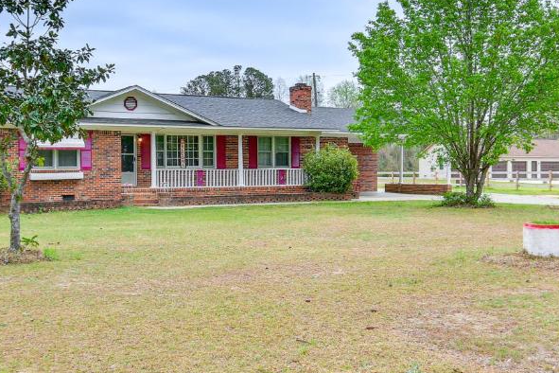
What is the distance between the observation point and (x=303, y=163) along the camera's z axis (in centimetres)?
2188

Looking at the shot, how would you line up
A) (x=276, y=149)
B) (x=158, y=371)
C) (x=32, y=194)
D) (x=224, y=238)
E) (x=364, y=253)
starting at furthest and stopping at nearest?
(x=276, y=149) > (x=32, y=194) > (x=224, y=238) > (x=364, y=253) > (x=158, y=371)

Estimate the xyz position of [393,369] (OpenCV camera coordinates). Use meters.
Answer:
(0.85, 1.37, 4.22)

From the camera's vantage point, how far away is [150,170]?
1966 cm

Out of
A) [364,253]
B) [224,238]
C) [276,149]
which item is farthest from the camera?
[276,149]

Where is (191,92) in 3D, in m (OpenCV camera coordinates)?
(-8.02, -8.57, 46.40)

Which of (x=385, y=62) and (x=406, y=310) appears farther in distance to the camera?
(x=385, y=62)

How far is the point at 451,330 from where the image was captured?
5201mm

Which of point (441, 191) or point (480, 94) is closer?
point (480, 94)

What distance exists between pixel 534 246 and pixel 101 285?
6.61m

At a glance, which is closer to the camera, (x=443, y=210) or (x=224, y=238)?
(x=224, y=238)

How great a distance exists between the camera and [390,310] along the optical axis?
5844 millimetres

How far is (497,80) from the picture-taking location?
55.3ft

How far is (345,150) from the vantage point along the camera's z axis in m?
21.9

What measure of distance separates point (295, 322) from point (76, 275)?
3.61m

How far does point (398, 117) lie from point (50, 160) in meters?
12.1

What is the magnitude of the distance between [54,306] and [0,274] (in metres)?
2.18

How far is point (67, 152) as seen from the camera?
17.4m

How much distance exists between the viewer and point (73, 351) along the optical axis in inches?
172

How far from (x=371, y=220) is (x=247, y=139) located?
324 inches

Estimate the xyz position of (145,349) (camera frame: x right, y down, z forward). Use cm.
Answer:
(-115, 138, 447)

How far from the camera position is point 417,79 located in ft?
57.1

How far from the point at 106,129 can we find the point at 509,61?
43.4ft
